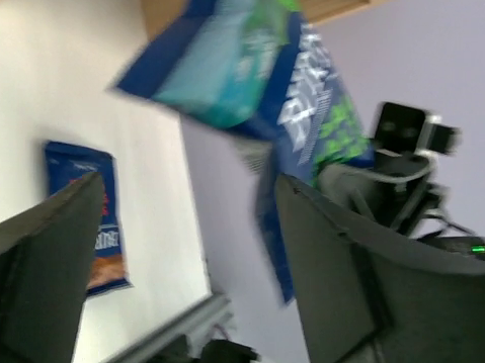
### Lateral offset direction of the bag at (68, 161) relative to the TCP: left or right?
left

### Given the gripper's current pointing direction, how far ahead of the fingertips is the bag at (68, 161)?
21.2 cm

